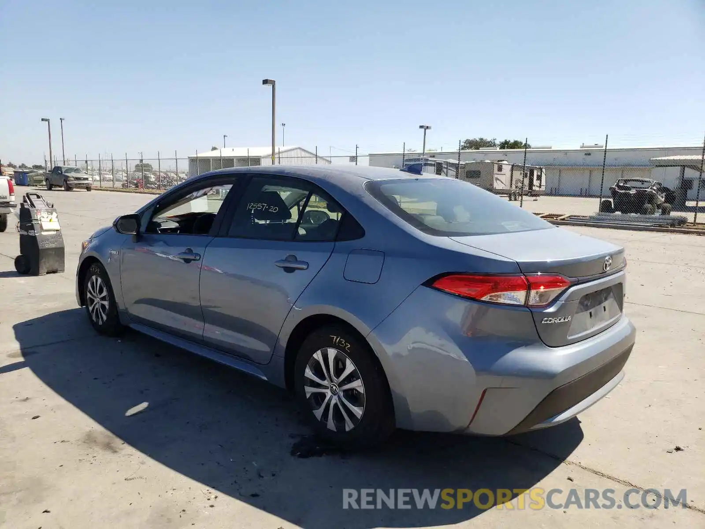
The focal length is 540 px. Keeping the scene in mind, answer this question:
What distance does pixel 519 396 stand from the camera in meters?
2.52

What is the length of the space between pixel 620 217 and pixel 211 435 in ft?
58.3

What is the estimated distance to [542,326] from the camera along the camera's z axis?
101 inches

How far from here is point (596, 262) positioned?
9.32ft

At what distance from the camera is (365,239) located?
300 centimetres

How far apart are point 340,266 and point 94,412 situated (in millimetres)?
1971

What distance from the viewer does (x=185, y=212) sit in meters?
5.00

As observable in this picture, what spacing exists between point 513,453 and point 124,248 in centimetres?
348

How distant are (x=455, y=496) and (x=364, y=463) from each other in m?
0.53

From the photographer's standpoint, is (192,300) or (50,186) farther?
(50,186)

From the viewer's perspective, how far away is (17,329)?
526cm

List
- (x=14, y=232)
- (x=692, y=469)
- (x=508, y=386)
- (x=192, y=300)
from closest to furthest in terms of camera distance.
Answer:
(x=508, y=386) → (x=692, y=469) → (x=192, y=300) → (x=14, y=232)

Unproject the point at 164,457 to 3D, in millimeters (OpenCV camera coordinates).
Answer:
(-1060, 1085, 3014)

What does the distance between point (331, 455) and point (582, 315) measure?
1.59m

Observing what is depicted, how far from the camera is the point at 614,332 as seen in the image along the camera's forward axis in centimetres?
305

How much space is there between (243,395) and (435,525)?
1.83m

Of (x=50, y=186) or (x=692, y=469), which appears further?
(x=50, y=186)

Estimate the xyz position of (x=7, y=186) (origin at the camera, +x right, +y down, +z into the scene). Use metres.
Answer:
(-7.84, -1.78, 12.18)

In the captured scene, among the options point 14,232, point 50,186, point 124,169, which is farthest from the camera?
point 124,169

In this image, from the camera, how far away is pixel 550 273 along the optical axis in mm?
2596

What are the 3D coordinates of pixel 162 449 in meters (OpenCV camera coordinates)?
(-1.10, 1.07, 3.09)

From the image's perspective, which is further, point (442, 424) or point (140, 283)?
point (140, 283)

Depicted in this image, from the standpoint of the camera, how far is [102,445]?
3.13 metres
